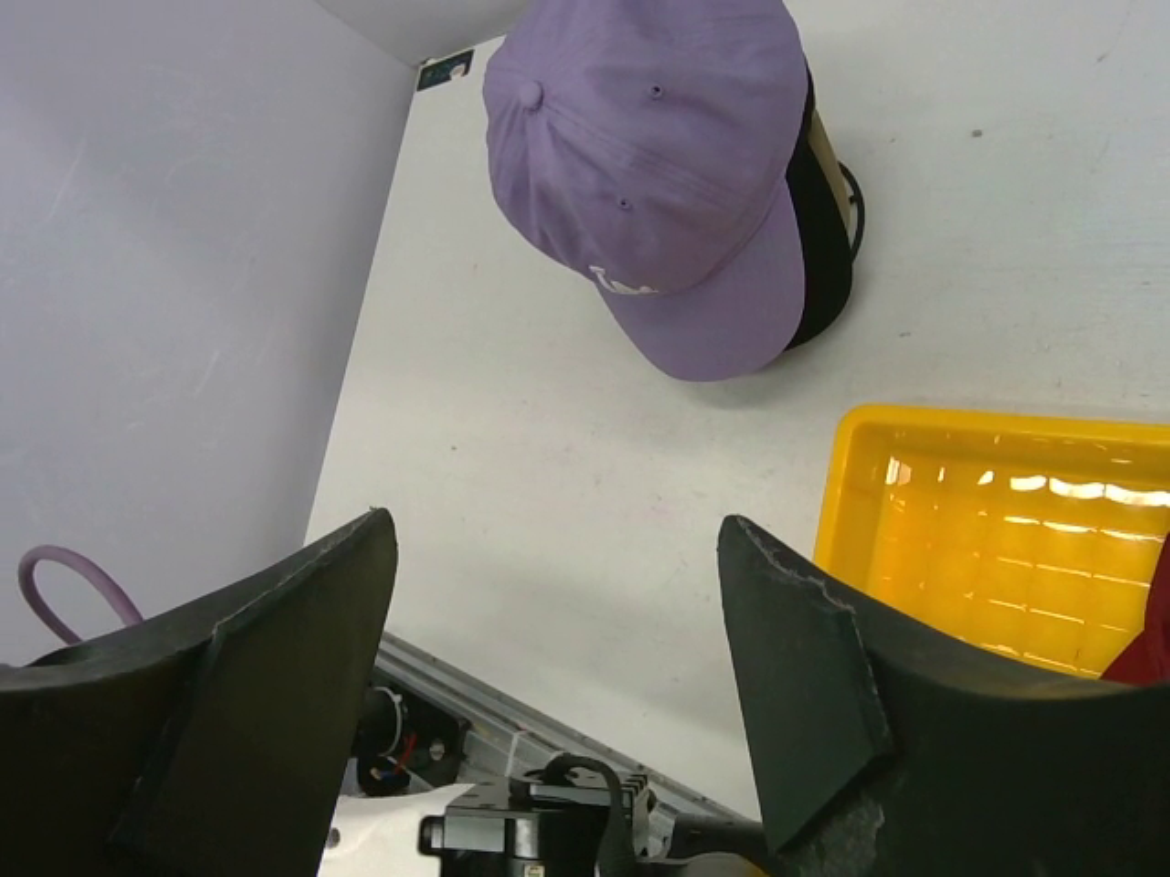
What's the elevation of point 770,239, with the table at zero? about 11.8 cm
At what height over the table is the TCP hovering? about 37.0 cm
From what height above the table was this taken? about 48.1 cm
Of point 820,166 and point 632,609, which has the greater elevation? point 820,166
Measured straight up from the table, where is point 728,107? about 19.2 cm
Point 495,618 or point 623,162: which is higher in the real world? point 623,162
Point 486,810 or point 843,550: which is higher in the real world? point 486,810
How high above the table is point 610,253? about 18.4 cm
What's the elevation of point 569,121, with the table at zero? about 24.3 cm
